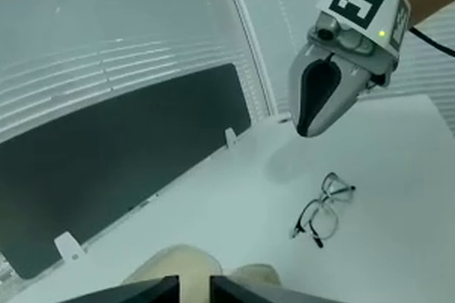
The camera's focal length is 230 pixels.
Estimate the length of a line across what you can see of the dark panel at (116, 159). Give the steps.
True size ≈ 24.5 cm
Endpoints: (84, 107), (143, 201)
Apparent size = √((143 − 84)² + (201 − 107)²) = 111 px
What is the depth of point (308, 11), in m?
0.704
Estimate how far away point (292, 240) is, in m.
0.273
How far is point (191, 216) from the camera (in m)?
0.413
